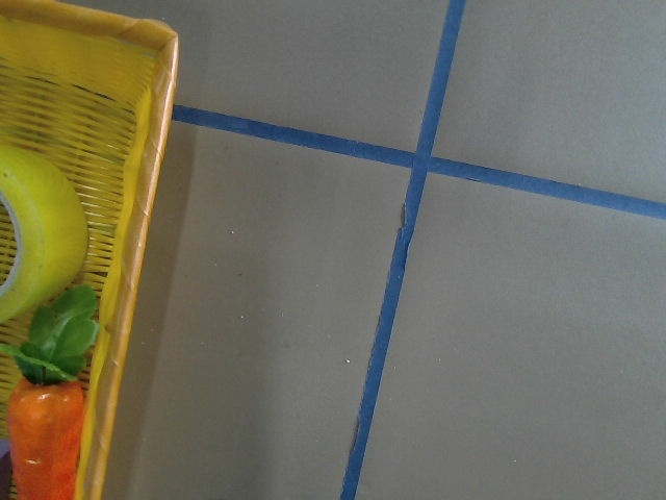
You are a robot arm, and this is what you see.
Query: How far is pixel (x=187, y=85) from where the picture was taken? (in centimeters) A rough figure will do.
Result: Maybe 31 centimeters.
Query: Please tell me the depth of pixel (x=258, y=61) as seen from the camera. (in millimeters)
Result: I'd say 305 millimeters.
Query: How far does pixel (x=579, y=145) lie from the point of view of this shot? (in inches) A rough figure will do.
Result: Maybe 12 inches.
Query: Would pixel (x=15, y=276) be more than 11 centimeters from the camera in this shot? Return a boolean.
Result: true
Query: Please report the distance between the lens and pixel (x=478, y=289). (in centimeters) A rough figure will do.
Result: 32 centimeters, roughly.
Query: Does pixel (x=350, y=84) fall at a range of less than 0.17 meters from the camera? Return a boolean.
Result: false
